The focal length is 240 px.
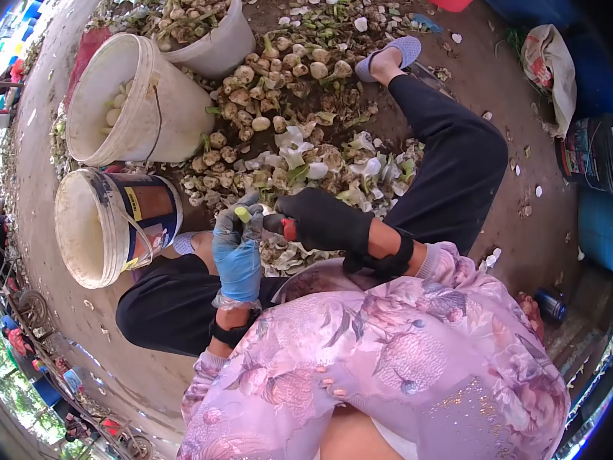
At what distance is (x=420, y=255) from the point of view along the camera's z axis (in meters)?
0.257

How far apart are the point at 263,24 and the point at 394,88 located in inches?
19.87

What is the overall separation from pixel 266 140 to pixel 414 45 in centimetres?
54.0

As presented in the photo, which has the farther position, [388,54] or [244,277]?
[388,54]

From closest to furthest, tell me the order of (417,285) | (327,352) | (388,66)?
(327,352)
(417,285)
(388,66)

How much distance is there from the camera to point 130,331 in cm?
27.7

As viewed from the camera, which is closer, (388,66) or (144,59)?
(144,59)

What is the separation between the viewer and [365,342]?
0.650 ft

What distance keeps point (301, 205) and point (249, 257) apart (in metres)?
0.084

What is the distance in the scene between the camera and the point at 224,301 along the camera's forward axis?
0.272 metres

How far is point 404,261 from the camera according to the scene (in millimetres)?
255

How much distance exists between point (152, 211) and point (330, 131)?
0.536 metres

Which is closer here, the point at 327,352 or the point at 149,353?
the point at 327,352

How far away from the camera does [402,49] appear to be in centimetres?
47.4

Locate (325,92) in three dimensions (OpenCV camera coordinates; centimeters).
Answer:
(5.8, -37.9, 56.9)

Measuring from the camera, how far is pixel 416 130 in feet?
1.393

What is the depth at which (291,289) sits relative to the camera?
1.074 ft

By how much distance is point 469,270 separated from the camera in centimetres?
24.8

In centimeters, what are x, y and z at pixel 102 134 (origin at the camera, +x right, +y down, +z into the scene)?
(-53.7, -25.8, 40.5)

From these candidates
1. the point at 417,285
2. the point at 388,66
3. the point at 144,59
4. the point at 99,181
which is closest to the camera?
the point at 417,285

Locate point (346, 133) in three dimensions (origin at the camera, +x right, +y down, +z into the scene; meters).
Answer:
(0.112, -0.266, 0.603)

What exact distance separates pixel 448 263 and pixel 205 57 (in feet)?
2.119

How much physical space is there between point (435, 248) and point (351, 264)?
116 mm
